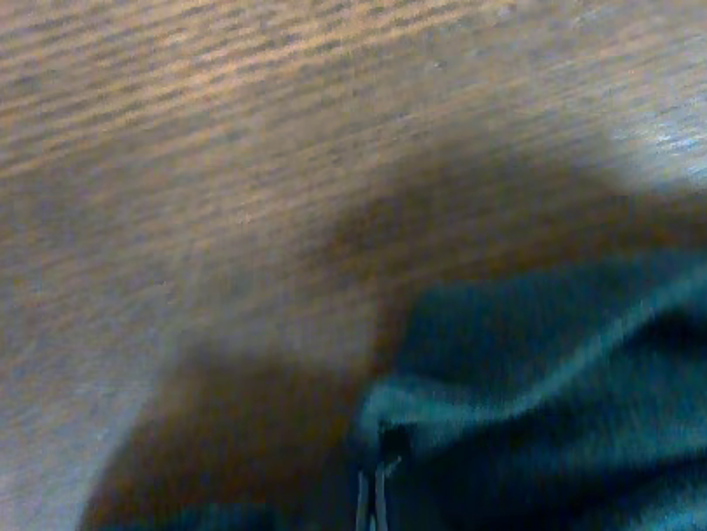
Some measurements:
The distance between the lens and point <486, 451> is 105mm.
The segment joining point <395, 254> and point <674, 367> has a length of 54mm.
Point <353, 343> lies at roughly 108mm from the camera.
The camera sees point <461, 109> at a depth of 100mm.
The straight-line distance between point <341, 395> and point <486, 451> is 29mm.
The camera depth at point <395, 254> is 106mm.
The distance from point <199, 175> to point <461, 109> is 49mm.
